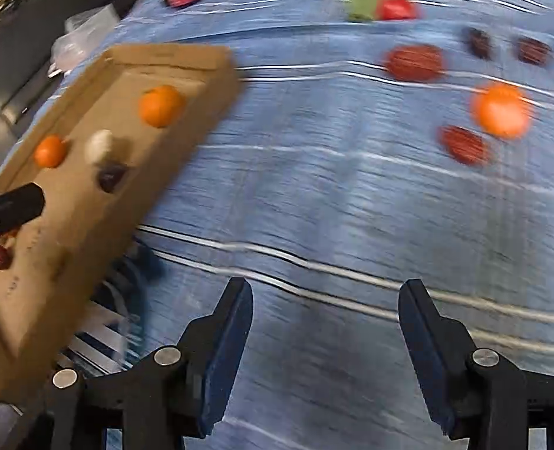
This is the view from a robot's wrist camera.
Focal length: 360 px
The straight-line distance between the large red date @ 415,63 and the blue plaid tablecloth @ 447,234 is 11.8 centimeters.
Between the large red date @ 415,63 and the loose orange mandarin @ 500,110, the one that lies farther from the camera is the large red date.
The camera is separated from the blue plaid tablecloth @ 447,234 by 16.6 centimeters.
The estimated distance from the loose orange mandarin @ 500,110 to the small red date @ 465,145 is 3.1 centimeters.
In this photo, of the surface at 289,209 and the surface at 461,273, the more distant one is the surface at 289,209.
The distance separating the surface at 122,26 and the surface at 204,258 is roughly 42.8 centimeters.
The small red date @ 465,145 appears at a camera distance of 17.3 centimeters.
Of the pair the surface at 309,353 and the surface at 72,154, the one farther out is the surface at 72,154.
